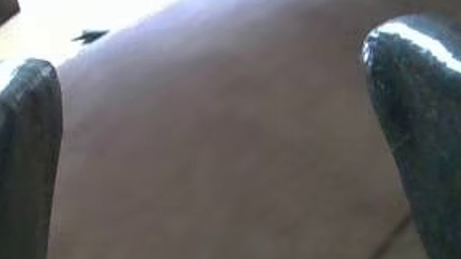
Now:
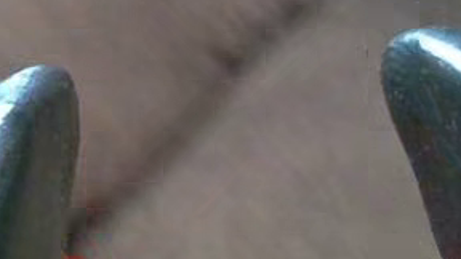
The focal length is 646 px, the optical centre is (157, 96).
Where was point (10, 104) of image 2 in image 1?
on the gripper
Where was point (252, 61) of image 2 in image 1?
out of view
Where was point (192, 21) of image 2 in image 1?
out of view
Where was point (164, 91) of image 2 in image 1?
out of view
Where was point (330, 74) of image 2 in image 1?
out of view
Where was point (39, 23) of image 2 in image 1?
out of view
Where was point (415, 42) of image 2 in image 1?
on the gripper
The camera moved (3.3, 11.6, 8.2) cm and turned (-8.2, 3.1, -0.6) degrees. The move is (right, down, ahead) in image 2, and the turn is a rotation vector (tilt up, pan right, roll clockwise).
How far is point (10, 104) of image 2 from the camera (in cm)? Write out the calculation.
In image 1: it moves with the camera, so can't triangulate
Depth ≈ 7.7 cm
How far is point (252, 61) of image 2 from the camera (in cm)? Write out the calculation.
In image 1: out of view, so can't triangulate
Depth ≈ 38.8 cm
